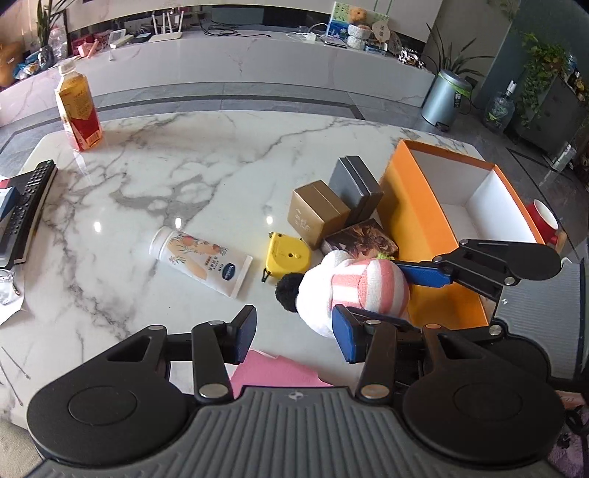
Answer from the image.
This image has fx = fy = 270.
How far from the camera would you say the spot at pixel column 418, row 230 is, in centimeters? A rough figure will do. Return JSON.
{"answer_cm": 30}
From the camera, how far is the white plush toy at column 349, row 287, in centimeters? A rough figure will do. Return JSON.
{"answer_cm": 20}
please estimate depth for the picture box at column 364, row 239
Answer in centimeters. A rough figure will do. Return JSON.
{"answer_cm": 34}
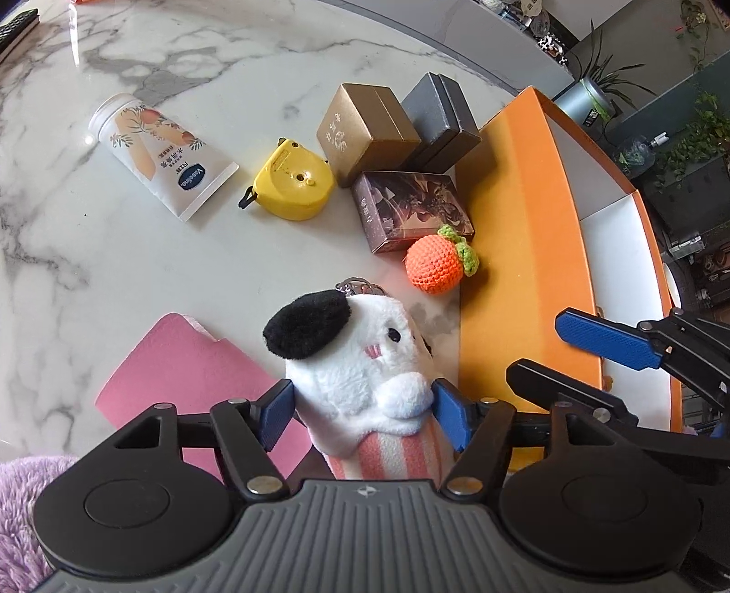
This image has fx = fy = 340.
How far from the camera would you say the spot at pixel column 431, row 220 is, in centimeters? A rough figure will do. Return JSON.
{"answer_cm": 24}
From the camera, how far is the dark card box at column 409, row 210, in centimeters? A rough figure will do. Return JSON.
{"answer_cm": 24}
please estimate depth for the plush at column 360, row 361
Answer in centimeters. A rough figure will do. Return JSON.
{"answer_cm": 13}
